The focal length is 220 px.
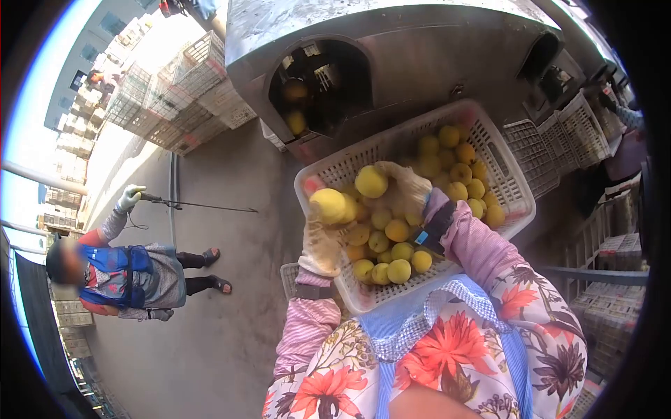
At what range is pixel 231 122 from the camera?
1.674 m

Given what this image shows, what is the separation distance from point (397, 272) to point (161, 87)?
223.7 centimetres

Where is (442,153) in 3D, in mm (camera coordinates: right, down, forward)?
(301, -152, 496)

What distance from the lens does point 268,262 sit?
5.004ft

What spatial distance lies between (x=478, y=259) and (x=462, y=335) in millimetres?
170

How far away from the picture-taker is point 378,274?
1.672 feet

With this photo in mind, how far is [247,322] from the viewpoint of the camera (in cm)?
150.5

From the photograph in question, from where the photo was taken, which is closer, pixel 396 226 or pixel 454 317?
pixel 454 317

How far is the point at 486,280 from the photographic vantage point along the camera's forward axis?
0.861ft

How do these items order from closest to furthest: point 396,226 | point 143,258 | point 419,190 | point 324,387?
point 324,387 → point 419,190 → point 396,226 → point 143,258

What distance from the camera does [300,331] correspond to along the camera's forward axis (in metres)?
0.301

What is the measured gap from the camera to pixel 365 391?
151 millimetres

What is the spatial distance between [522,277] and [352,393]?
25.5 cm

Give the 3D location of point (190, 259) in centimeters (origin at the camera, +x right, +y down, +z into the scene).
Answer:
(-97.7, 34.3, 127.8)

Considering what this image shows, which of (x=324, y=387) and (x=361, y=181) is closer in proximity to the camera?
(x=324, y=387)

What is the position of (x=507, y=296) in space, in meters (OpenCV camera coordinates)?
(0.228, 0.108, 0.184)

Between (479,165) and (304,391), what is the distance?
2.061 feet

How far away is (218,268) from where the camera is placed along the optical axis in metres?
1.659

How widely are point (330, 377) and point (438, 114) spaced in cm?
57.1

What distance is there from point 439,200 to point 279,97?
0.364 m

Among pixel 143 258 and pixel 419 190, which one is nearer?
pixel 419 190

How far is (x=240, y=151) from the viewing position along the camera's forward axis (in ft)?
5.895

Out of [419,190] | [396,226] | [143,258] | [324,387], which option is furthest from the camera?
[143,258]
